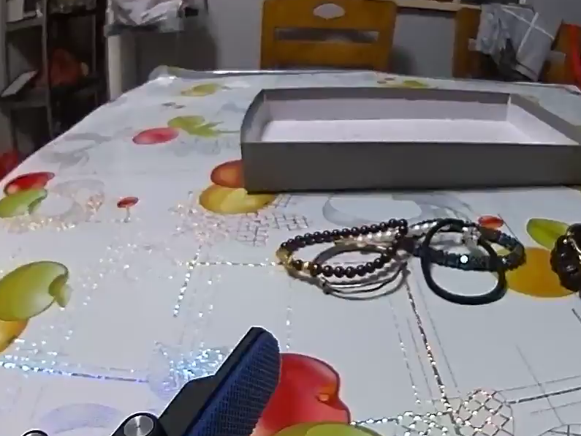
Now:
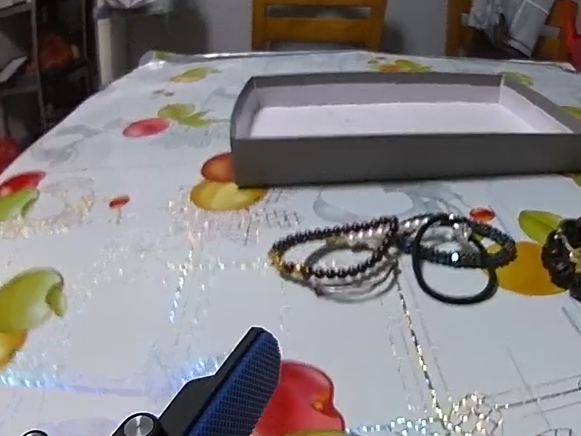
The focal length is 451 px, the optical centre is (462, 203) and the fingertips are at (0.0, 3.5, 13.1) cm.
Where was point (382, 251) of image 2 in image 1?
[391, 253]
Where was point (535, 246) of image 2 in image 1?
[544, 251]
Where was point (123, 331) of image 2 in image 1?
[127, 323]
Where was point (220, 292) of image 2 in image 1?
[227, 289]
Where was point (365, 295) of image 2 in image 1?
[374, 293]
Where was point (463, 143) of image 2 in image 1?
[474, 155]
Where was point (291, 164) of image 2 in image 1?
[300, 170]
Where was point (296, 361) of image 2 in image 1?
[301, 355]
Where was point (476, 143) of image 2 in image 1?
[484, 153]
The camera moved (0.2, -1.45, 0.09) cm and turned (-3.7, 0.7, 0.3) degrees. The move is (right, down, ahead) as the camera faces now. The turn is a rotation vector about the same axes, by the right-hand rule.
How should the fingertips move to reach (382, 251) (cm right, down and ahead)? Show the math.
Match in image 1: (391, 253)
Lens distortion: small
Corrected for the turn = (391, 253) rotated by (3.7, -0.7, -0.3) degrees = (386, 224)
Parallax in y = 224 - 251 = -27 px
Pixels from centre = 224 - 203 = 21 px
Depth = (focal length × move down - pixels from centre × move ahead) / parallax = (451 × (-1.45) - 21 × 0.09) / (-27) = (-653.95 - 1.89) / (-27) = -655.84 / (-27) = 24.3 cm
Right of the camera = (x - centre x) × depth / focal length = (382 - 462) × 24.3 / 451 = -4.3 cm
Down from the camera = (y - centre y) × depth / focal length = (251 - 203) × 24.3 / 451 = 2.6 cm
Offset = (right, down, depth) - fingertips = (-4.3, 2.6, 24.3) - (0.0, 3.5, 13.1) = (-4.3, -0.9, 11.2) cm
Would closing now pinch that exact spot? no
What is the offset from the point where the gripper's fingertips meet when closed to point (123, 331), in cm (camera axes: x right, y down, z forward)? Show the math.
Match in image 1: (127, 323)
Lens distortion: too large to triangulate
Depth by eye ≈ 15.8 cm
Right of the camera ≈ -15.7 cm
Down from the camera ≈ 5.9 cm
Offset = (right, down, depth) - fingertips = (-15.7, 5.9, 15.8) - (0.0, 3.5, 13.1) = (-15.7, 2.4, 2.7) cm
Would closing now pinch that exact spot? no
